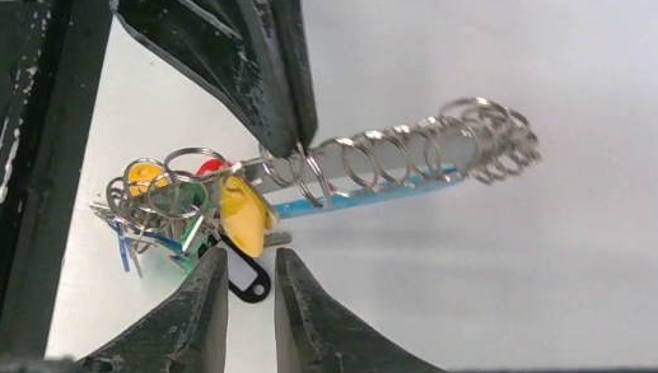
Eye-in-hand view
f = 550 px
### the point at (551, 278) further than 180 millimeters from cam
yes

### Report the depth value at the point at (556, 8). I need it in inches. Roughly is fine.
Close to 17 inches.

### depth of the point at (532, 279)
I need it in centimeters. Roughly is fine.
That's 35 centimeters.

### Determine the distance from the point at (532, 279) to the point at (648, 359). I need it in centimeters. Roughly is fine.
It comes to 8 centimeters.

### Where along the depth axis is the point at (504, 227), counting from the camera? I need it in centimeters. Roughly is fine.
Somewhere near 36 centimeters.

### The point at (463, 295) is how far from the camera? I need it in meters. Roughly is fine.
Somewhere near 0.34 meters.

